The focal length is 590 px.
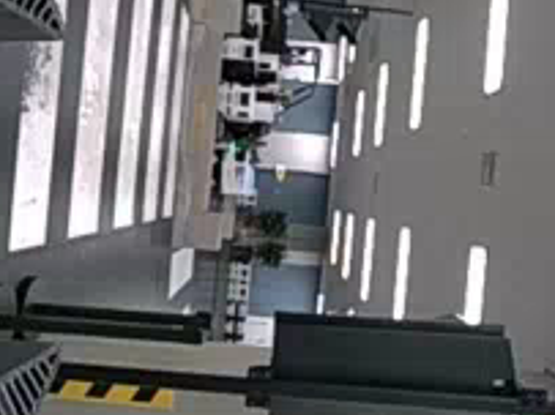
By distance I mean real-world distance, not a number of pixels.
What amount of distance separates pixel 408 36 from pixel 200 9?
2.621 m

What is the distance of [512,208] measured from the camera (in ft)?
12.948

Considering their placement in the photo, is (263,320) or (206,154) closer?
(206,154)

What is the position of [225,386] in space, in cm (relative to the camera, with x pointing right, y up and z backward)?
(-14.6, -50.1, -166.8)

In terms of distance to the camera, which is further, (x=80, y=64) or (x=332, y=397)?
(x=80, y=64)

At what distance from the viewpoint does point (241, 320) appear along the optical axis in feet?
41.544

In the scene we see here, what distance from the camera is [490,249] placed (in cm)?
423.1

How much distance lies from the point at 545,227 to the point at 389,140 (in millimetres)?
4558

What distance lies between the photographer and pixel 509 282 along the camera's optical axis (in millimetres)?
3868

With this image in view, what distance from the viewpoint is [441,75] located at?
233.70 inches

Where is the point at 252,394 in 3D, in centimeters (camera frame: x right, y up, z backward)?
(-6.9, -52.3, -166.7)

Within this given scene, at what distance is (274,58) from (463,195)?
230.76 inches

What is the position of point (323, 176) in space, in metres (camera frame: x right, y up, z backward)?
(1.011, 0.694, -12.934)

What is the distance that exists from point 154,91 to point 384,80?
170.54 inches

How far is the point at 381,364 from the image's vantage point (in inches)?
68.01

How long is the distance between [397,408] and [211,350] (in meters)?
1.361

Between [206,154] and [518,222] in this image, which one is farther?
[206,154]

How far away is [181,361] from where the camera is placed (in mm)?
2756

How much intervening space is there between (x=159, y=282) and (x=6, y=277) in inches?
144.25

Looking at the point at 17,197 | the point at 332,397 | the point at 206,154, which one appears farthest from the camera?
the point at 206,154

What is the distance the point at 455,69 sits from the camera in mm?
5451

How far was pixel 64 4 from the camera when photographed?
2.881 metres

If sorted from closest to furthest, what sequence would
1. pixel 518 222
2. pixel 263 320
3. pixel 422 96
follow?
pixel 518 222 < pixel 422 96 < pixel 263 320
